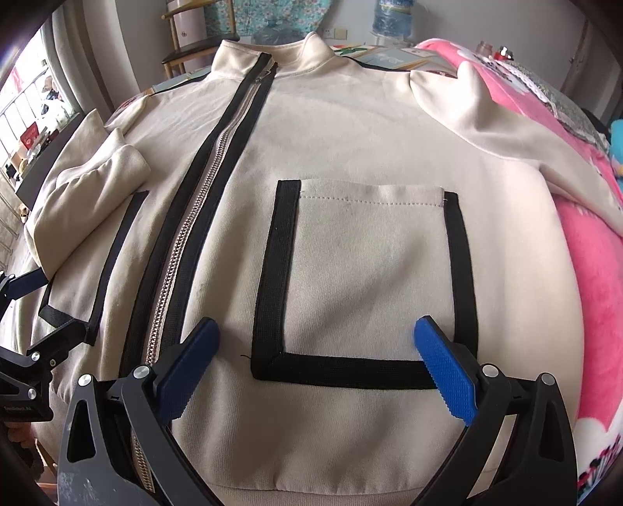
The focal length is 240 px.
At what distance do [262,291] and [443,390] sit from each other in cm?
9.3

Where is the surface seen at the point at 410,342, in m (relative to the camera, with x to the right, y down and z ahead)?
(0.044, 0.041, 0.102)

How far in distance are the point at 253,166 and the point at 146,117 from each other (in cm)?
22.8

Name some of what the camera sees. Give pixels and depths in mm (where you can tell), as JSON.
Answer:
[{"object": "pink blanket", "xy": [591, 249]}, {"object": "closed zipper", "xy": [178, 249], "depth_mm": 126}]

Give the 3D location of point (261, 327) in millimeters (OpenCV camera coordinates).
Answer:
(-27, 33, 106)

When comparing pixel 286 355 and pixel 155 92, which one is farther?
pixel 155 92

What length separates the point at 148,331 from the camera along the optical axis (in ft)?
0.341

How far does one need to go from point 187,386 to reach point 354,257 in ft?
0.320

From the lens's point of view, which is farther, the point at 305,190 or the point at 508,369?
the point at 305,190

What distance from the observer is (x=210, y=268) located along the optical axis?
0.390ft

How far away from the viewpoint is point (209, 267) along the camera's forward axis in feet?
0.390

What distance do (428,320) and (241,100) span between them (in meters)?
0.260

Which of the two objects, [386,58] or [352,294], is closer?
[352,294]

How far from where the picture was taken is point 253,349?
101 millimetres

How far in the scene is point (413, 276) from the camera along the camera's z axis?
116 millimetres

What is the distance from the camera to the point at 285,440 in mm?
83

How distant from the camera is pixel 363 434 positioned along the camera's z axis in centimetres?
8.2

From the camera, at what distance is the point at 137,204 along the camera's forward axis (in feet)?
0.468
